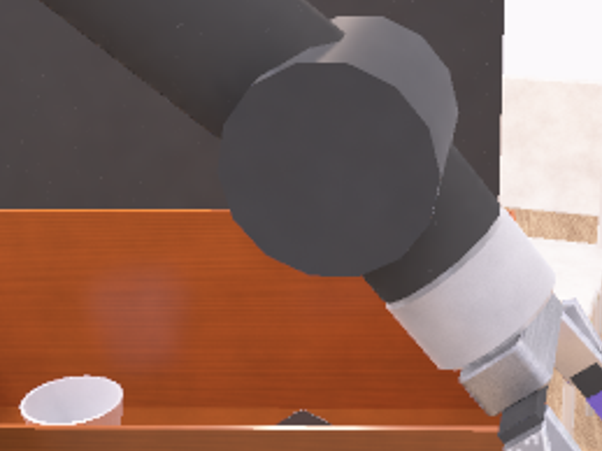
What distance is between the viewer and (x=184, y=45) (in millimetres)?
474

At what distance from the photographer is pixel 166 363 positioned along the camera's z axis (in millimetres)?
1120

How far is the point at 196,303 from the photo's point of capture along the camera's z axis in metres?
1.09

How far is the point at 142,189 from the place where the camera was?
1.52 m

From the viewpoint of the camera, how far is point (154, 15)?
1.549ft

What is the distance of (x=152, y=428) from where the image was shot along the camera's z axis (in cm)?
68.3

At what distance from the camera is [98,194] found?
1.53 metres
